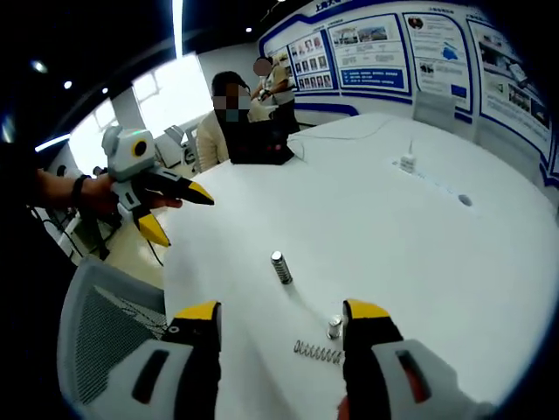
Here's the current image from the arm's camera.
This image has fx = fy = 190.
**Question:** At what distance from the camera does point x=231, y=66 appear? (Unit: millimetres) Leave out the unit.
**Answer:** 3141

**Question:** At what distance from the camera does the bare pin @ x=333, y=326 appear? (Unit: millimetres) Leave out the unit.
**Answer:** 134

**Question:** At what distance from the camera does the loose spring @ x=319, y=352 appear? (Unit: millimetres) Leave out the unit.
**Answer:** 158

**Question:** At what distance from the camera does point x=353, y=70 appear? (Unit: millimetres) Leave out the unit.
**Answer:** 1778

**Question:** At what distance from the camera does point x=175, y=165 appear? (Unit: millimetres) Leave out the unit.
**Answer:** 3714

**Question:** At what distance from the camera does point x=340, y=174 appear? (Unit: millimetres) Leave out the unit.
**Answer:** 412

